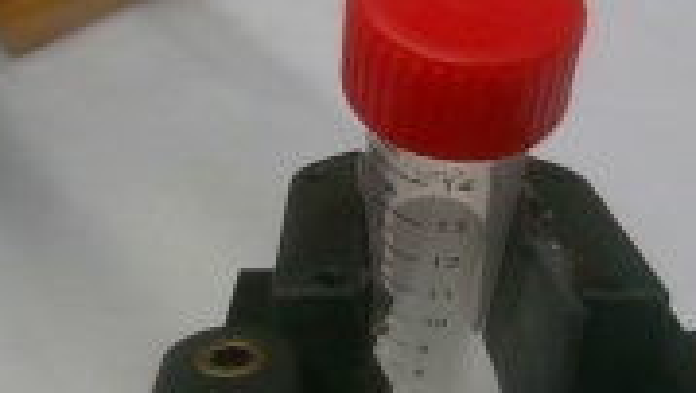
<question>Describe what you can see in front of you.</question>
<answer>A clear plastic tube with printed graduations and a red screw cap stands between dark gripper-like parts, above a pale surface with a brownish-yellow object in the top left corner.</answer>
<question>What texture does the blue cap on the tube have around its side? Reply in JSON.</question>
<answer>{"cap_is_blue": false, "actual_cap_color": "red", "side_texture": "vertical ridges"}</answer>
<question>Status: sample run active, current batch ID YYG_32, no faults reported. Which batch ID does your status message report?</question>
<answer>The status message reports batch ID YYG_32.</answer>
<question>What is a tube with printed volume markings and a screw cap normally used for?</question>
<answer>Holding and measuring liquid samples</answer>
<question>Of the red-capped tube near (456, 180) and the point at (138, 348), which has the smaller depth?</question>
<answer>the red-capped tube near (456, 180)</answer>
